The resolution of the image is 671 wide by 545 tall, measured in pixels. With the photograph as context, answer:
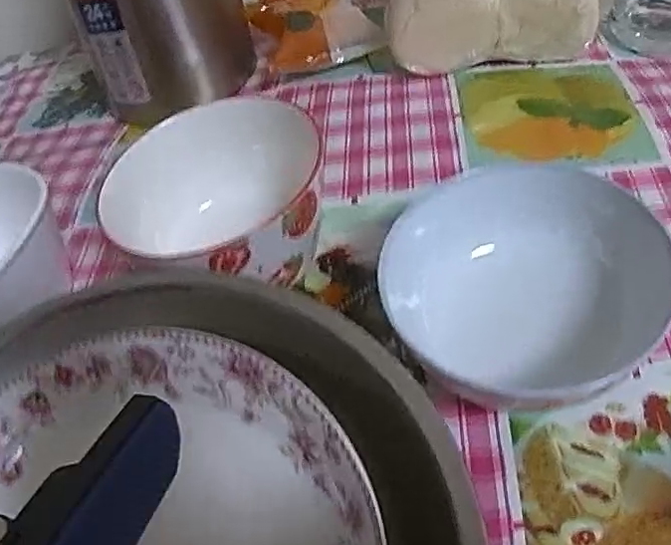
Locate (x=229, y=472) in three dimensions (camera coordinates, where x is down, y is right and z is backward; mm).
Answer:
(71, -39, -209)

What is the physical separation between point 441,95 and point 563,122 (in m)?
0.083

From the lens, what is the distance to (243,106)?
0.312 meters

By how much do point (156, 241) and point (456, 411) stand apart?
0.173 meters

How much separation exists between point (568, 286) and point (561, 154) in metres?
0.109

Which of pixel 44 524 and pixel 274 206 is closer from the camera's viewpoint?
pixel 44 524

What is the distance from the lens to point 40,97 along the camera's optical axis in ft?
1.655

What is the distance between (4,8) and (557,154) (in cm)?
59.8

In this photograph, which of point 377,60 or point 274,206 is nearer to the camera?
point 274,206

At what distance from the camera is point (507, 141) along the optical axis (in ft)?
1.118

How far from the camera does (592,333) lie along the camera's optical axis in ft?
0.768

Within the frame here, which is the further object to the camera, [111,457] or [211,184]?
[211,184]

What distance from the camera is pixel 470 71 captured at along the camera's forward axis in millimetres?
399

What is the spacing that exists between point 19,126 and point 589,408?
1.618 feet

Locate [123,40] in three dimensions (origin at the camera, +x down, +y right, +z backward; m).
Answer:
(-0.153, -0.149, -0.378)

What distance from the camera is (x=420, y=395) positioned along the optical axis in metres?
0.186

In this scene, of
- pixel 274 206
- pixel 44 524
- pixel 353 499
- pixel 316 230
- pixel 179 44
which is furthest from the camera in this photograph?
pixel 179 44

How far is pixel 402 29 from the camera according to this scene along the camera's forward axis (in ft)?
1.227

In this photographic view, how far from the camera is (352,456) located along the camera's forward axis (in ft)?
0.578

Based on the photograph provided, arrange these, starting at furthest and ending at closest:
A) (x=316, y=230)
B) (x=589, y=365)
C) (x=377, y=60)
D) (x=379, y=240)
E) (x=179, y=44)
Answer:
(x=377, y=60)
(x=179, y=44)
(x=379, y=240)
(x=316, y=230)
(x=589, y=365)

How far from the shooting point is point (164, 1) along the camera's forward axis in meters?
0.367

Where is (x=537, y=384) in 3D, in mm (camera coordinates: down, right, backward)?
(45, 78, -229)

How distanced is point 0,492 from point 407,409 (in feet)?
0.548
